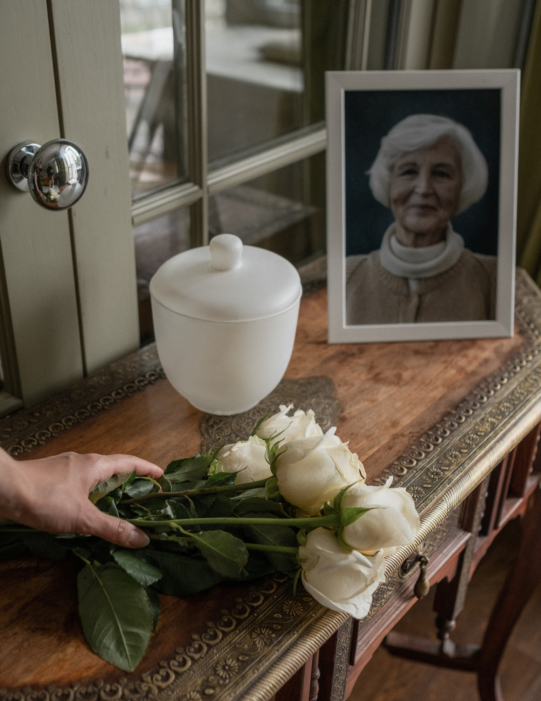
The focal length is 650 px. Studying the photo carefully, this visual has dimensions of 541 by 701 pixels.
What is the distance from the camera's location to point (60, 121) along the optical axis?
709mm

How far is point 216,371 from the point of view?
73 cm

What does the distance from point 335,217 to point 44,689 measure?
0.67 meters

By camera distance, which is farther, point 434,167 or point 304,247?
point 304,247

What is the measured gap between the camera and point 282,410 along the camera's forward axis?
25.7 inches

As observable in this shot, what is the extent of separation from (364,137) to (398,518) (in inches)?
23.1

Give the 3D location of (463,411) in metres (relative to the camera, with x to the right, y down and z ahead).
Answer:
(0.24, 0.08, 0.82)

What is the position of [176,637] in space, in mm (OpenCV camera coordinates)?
(-77, 235, 537)

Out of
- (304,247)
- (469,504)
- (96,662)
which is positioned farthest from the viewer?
(304,247)

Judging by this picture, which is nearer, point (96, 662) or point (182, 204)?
point (96, 662)

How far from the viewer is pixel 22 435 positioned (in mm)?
743

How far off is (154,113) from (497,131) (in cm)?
48

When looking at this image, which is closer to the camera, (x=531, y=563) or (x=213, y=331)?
(x=213, y=331)

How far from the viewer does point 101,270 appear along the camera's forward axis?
82 cm

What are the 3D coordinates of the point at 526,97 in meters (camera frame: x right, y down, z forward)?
(0.45, -0.45, 1.16)

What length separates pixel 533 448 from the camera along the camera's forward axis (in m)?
1.01

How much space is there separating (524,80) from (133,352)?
833mm

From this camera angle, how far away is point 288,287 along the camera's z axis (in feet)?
2.37

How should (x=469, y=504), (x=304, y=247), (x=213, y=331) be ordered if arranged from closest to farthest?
(x=213, y=331), (x=469, y=504), (x=304, y=247)

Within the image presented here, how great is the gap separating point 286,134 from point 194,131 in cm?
26

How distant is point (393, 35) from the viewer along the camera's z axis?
1.10 m

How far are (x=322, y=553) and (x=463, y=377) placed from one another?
0.46m

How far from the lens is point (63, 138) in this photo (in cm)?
72
